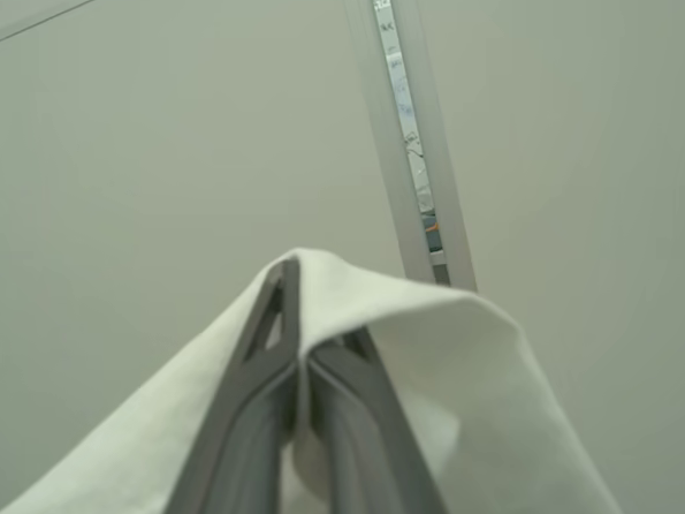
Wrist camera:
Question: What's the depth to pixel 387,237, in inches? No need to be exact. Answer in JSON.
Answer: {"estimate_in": 31}

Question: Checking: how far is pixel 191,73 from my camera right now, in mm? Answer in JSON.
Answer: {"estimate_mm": 811}

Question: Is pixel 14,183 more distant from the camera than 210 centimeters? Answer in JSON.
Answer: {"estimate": false}

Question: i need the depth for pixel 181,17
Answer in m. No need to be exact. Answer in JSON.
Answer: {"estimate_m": 0.80}

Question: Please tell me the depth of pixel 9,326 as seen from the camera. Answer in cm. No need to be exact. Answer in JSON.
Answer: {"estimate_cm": 94}

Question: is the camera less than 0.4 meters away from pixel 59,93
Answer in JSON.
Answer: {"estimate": false}

